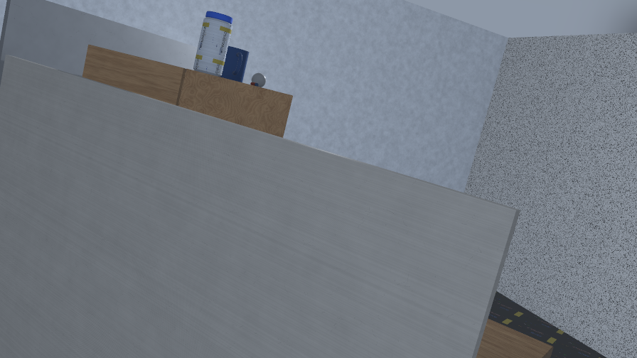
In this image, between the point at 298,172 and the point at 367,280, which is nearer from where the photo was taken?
the point at 367,280

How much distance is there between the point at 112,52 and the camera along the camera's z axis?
1.30 metres

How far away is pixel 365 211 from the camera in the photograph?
2.548 feet

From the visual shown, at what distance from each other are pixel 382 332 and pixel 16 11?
4.121ft

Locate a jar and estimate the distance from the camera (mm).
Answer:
(213, 43), 1332 mm

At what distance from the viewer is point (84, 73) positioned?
1313 millimetres

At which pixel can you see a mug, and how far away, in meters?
(234, 64), 1.472 meters

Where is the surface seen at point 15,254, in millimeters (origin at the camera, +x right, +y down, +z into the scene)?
(-735, 184, 1324)

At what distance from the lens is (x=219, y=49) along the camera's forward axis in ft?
4.40

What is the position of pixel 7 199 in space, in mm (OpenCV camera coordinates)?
(-775, 50, 1357)

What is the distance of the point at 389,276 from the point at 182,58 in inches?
53.23

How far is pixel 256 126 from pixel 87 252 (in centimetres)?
48.5

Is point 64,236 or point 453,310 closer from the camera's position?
point 453,310

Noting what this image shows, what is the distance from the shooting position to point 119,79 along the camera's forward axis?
1.30 metres

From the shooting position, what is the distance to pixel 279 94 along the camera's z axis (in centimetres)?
135.9

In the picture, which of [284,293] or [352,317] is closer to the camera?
[352,317]

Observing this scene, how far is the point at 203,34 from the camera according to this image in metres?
1.34

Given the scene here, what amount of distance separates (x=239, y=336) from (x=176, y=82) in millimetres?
647

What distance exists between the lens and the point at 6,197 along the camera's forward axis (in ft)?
4.47
